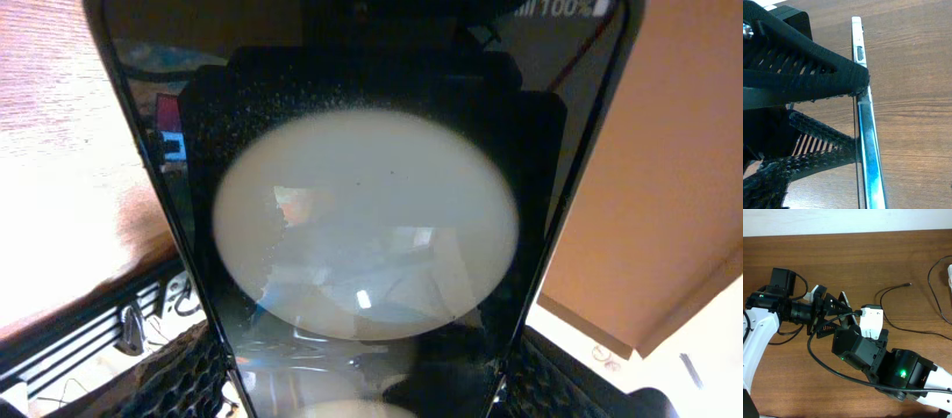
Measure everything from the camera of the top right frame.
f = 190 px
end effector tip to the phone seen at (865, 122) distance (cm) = 3.0
